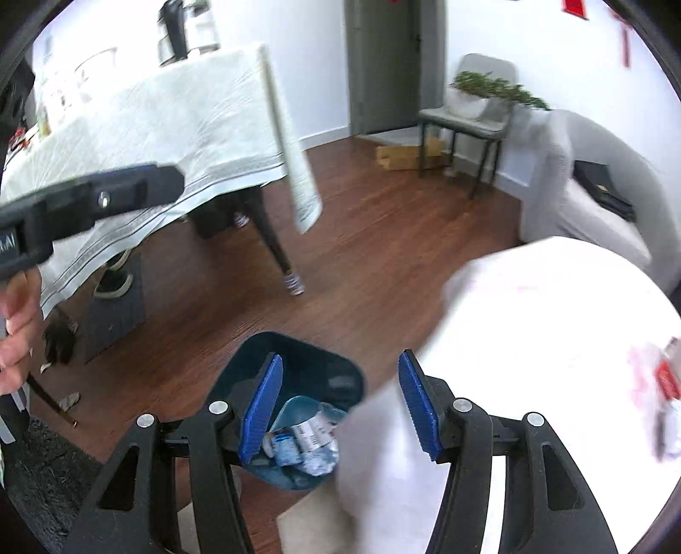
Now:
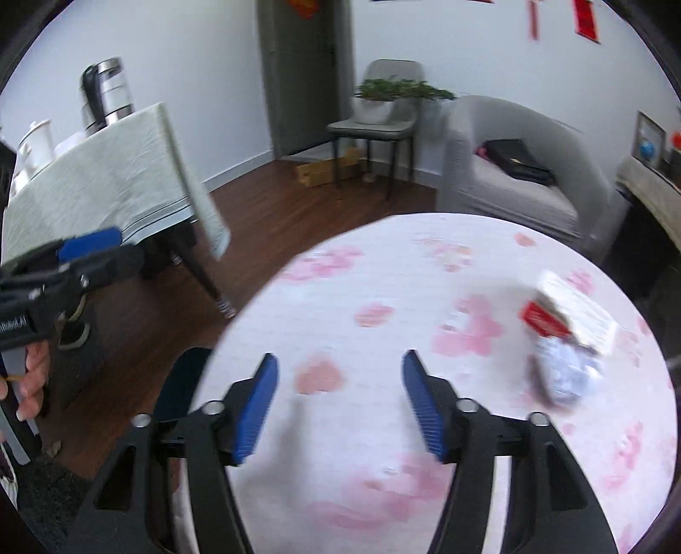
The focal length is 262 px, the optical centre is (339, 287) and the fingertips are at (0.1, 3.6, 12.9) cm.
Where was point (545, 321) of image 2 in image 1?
[669, 382]
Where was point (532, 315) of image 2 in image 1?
[662, 374]
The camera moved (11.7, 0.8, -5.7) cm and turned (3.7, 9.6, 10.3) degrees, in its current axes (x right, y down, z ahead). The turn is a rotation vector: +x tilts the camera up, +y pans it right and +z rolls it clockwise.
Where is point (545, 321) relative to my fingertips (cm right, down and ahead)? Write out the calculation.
Match in image 1: (669, 382)
Lens distortion: too large to triangulate
Estimated depth: about 16.5 cm
Right of the camera: about 16.8 cm
Down from the camera: about 2.8 cm
From the fingertips = (right, down, depth) - fingertips = (16.8, 2.8, 16.5) - (0.1, 3.6, 12.9) = (16.7, -0.8, 3.6) cm
Between the fingers? no
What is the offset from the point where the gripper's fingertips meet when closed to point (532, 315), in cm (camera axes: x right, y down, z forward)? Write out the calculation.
Match in image 1: (662, 374)
Lens distortion: too large to triangulate
Estimated depth: about 17.4 cm
Right of the camera: about 16.1 cm
Down from the camera: about 2.3 cm
From the fingertips = (right, down, depth) - fingertips = (16.1, 2.3, 17.4) - (0.1, 3.6, 12.9) = (16.0, -1.3, 4.5) cm
Between the fingers? no
